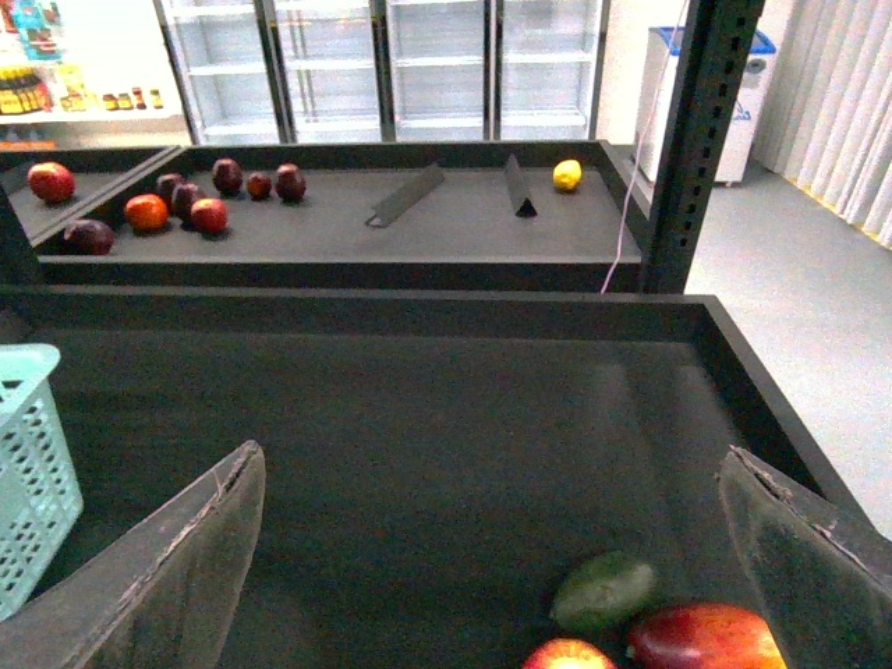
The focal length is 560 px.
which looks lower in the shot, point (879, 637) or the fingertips Point (879, 637)
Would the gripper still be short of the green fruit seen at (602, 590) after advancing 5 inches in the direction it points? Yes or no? Yes
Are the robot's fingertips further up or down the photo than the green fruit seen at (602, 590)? Up
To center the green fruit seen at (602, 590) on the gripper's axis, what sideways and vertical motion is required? Right 0.122 metres and down 0.341 metres
